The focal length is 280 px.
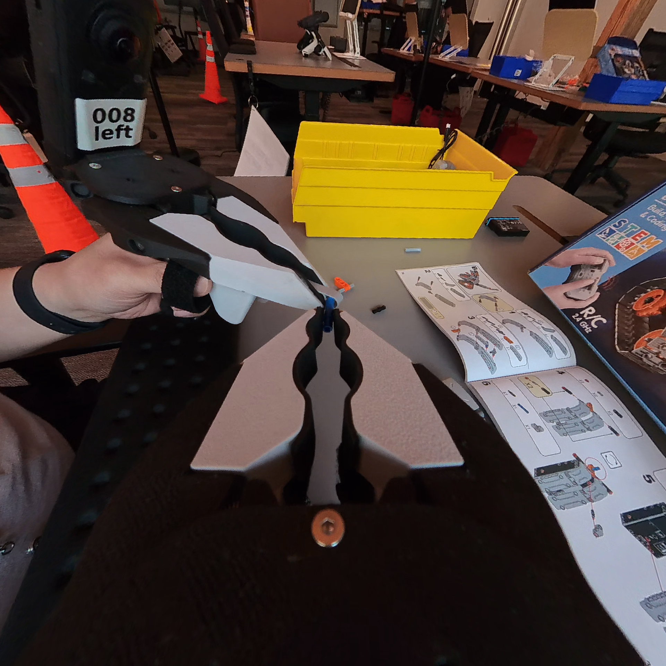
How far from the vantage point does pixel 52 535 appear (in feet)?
0.505

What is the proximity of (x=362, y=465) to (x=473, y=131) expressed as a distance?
16.444 feet

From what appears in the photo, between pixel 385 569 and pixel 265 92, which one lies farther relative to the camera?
pixel 265 92

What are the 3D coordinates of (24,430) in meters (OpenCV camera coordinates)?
(-0.244, 0.076, 0.221)

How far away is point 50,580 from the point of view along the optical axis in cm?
14.2

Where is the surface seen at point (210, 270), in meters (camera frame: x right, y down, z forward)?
(-0.064, -0.033, 0.146)

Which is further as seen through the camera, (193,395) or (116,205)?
(193,395)

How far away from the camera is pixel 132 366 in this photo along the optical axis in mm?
228

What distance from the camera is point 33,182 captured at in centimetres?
101.9

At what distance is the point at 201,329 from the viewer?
26.0cm

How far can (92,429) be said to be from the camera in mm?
194

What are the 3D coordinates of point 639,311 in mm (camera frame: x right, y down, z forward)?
(263, -19, 241)

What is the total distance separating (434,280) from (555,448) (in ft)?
0.724

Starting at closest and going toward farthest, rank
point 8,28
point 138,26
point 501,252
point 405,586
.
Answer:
point 405,586 → point 138,26 → point 501,252 → point 8,28

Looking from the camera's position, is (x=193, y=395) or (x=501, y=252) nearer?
(x=193, y=395)

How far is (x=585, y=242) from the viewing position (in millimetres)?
296

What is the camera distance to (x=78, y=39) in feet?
0.394

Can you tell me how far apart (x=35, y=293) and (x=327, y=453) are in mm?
233

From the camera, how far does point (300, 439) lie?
71 mm

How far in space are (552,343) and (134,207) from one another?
0.363 m

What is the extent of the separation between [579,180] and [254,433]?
2.685m

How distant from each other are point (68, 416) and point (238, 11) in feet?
20.754

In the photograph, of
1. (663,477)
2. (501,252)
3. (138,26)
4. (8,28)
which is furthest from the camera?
(8,28)
